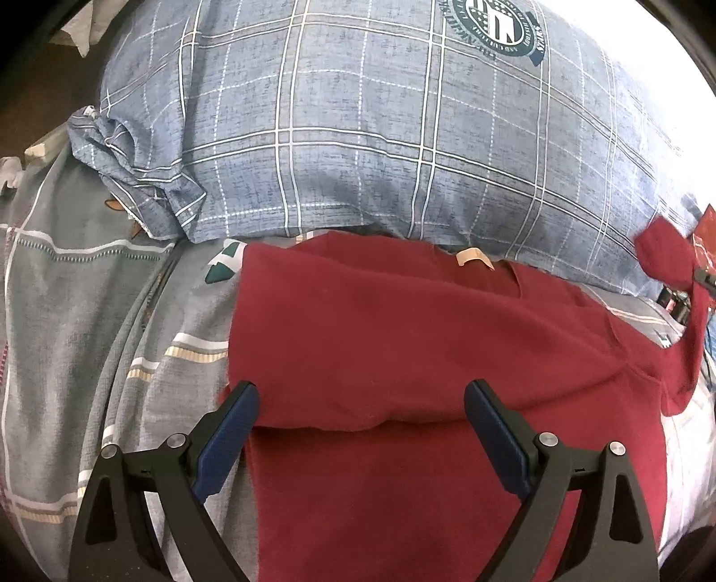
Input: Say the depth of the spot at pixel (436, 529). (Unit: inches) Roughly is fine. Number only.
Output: 4
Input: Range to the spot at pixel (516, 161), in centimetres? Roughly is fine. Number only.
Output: 27
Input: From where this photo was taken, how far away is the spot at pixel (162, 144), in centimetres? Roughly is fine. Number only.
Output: 22
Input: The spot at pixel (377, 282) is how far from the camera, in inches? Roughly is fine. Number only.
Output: 8
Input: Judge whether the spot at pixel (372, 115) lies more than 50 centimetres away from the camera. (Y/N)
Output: N
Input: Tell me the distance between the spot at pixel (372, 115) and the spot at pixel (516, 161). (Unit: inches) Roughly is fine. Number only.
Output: 7
